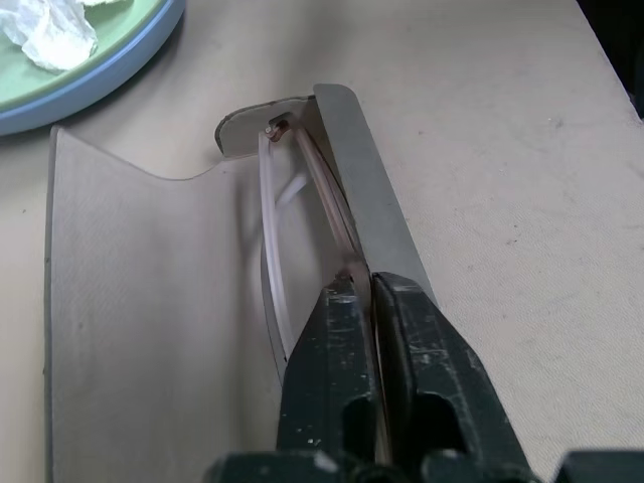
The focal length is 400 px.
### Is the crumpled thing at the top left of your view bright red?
No, it's white.

### If I'm looking through this camera, how far away is the spot @ (121, 70), in cm? Round it. Reply in plain English.
From the viewpoint of this photo, the spot @ (121, 70) is 18 cm away.

### between the surface at (263, 396) and the surface at (345, 91) which is further from camera
Reply in plain English.
Given the surface at (263, 396) and the surface at (345, 91), the farther one from the lens is the surface at (345, 91).

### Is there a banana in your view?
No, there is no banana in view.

### How far would I have to move to get from the surface at (263, 396) to the spot @ (121, 70) in a straight line, in cm? Round it. Reply in plain English.
The straight-line distance between the surface at (263, 396) and the spot @ (121, 70) is 15 cm.

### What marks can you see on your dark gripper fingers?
Pale scratches and scuffs

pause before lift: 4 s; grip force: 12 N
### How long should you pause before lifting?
4 s

